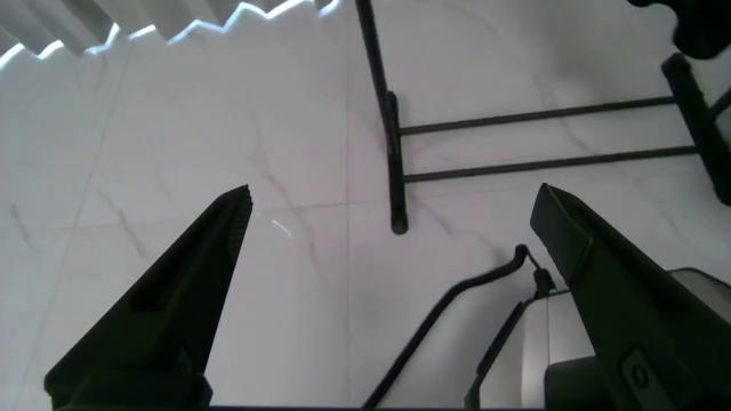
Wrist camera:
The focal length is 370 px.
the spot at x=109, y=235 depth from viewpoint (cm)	98.2
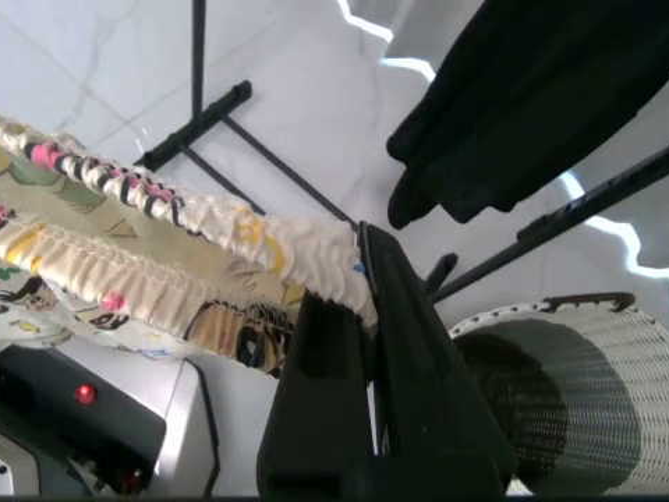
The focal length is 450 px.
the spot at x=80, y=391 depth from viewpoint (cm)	63.5
